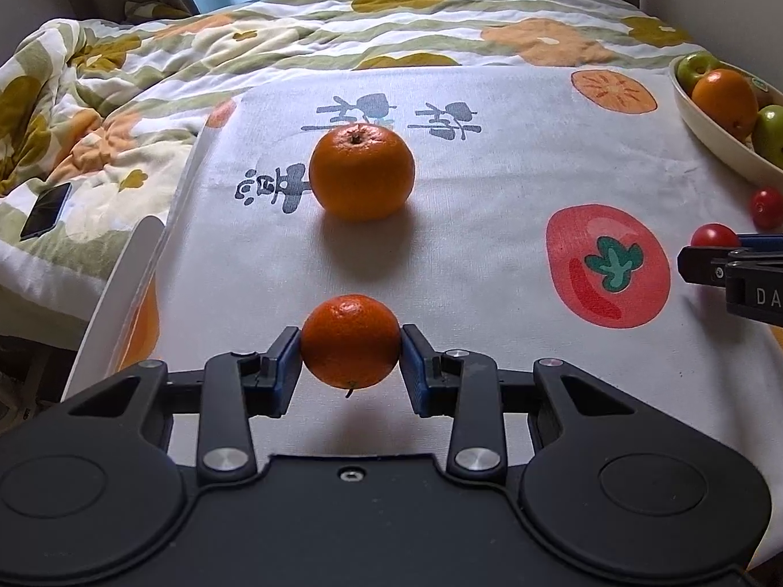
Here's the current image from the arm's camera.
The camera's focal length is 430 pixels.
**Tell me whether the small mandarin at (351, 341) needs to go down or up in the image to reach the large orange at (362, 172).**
up

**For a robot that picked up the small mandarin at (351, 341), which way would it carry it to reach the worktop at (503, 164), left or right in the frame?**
right

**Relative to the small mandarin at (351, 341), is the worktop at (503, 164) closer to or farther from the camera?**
farther

